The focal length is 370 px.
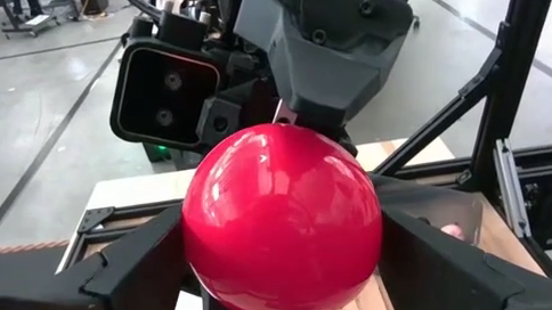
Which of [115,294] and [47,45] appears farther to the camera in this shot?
[47,45]

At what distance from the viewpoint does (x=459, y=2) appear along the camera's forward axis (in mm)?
4045

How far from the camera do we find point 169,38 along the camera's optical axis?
179mm

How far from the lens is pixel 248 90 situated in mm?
182

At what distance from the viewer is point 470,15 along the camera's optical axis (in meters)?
3.710

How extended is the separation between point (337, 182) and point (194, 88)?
4.56 inches

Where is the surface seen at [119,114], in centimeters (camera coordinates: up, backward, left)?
(2.0, -18.1, 7.9)

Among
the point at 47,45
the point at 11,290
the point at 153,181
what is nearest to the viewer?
the point at 153,181

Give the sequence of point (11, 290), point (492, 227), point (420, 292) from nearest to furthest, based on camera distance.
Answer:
point (420, 292), point (492, 227), point (11, 290)

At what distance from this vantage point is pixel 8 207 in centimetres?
229.7

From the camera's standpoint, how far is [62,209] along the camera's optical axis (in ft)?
7.307

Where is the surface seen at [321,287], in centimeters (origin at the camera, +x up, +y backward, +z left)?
(-3.2, -9.0, -1.1)

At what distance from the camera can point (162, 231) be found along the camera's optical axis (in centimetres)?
8.3

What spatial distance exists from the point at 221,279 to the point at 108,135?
3.115m

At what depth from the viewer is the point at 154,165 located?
2451mm

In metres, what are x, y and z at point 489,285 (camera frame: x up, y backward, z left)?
(-0.022, -0.065, -0.036)

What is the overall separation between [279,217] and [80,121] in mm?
3530

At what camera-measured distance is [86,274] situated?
0.062 meters

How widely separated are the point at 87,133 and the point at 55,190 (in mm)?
722

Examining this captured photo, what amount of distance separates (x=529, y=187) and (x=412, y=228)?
2.286 feet

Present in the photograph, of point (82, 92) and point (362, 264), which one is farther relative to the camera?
point (82, 92)

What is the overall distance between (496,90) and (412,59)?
9.476 feet

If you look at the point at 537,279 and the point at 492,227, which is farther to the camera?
the point at 492,227
